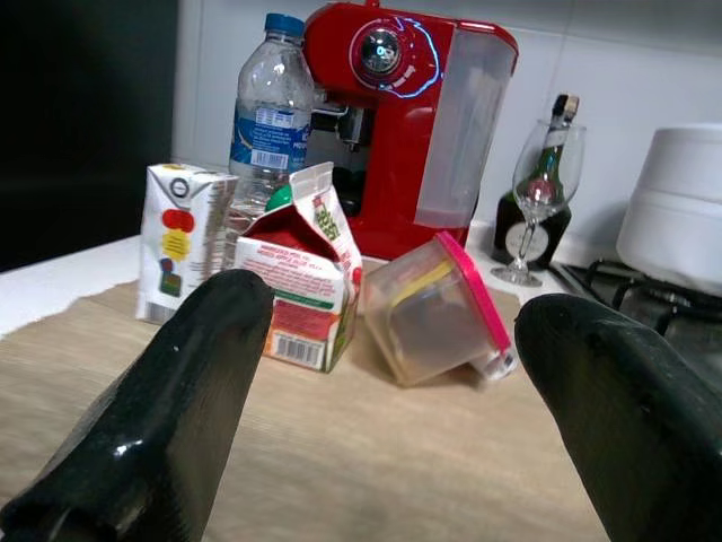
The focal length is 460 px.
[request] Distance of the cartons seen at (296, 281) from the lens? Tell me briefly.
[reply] Maybe 0.246 meters.
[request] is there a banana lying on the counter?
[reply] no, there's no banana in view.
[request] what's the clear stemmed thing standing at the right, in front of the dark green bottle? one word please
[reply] glass
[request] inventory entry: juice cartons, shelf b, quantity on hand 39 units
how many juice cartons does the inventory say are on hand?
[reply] 39 units
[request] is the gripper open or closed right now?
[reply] it's open, with its two black fingers spread wide apart.
